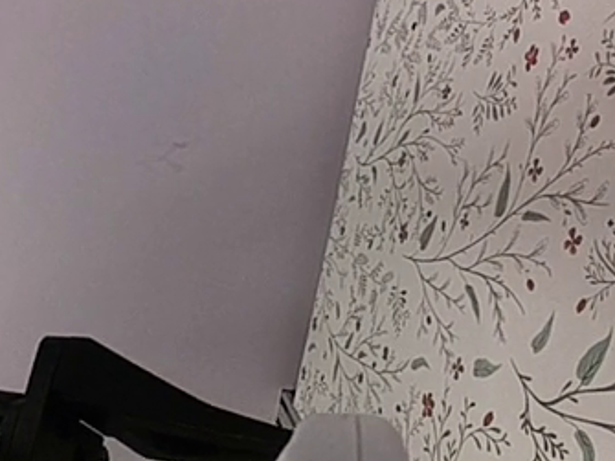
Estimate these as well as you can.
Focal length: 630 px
**Depth estimate for pixel (535, 245), please.**
Approximately 34.5 cm

**In terms of distance to the camera, which is greater: pixel (562, 408) or pixel (173, 326)?**
Pixel (173, 326)

**Does pixel (514, 28) lie beyond 90 cm of the camera?**
Nope

**Estimate how far pixel (562, 408) lies from pixel (601, 177) in the physical scene.**
Approximately 11.9 cm

